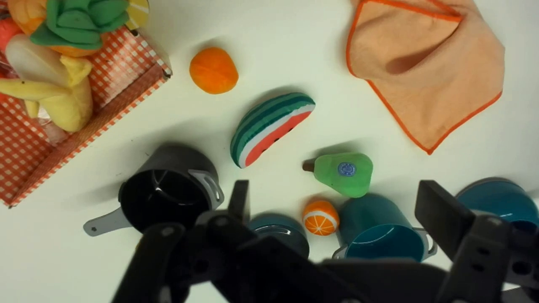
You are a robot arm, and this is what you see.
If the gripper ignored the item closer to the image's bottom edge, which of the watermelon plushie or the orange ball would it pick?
the orange ball
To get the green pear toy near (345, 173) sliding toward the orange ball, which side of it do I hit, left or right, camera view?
right
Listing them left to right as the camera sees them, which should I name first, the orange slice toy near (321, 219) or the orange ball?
the orange ball
